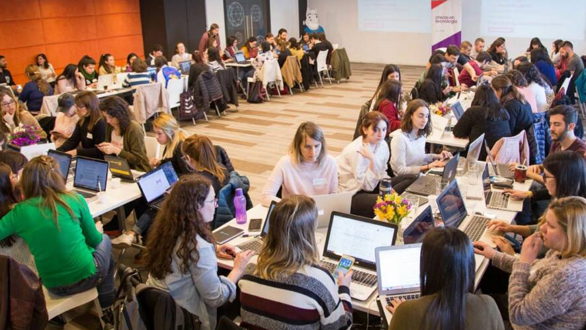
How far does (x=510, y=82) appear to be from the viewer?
581cm

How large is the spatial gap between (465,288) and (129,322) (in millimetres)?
1531

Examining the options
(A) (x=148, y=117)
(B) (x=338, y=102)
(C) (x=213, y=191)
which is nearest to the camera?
(C) (x=213, y=191)

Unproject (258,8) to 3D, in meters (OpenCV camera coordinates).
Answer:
(-0.99, -4.56, 16.00)

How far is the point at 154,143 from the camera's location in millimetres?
5324

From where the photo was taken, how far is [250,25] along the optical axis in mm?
15810

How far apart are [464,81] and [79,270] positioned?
7068mm

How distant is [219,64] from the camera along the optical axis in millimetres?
10365

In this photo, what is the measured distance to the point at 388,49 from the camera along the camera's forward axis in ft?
54.2

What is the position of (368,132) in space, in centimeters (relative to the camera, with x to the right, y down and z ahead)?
(60, -26, 437)

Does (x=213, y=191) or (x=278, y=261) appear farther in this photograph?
(x=213, y=191)

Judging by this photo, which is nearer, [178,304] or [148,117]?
[178,304]

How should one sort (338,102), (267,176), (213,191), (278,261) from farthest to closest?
(338,102) > (267,176) > (213,191) > (278,261)

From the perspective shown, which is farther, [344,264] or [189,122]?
[189,122]

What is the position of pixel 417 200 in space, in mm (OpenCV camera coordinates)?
(870, 249, 3842)

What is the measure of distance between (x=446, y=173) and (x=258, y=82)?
7.59 m

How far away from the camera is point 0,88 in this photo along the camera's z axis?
23.8 feet

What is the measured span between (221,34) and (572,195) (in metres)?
12.8

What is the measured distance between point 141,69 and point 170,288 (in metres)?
6.93

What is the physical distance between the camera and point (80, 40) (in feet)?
40.0

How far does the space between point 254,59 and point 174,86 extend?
2.60 meters

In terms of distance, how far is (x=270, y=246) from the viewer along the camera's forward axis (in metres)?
2.49

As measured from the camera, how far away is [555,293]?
2406 millimetres
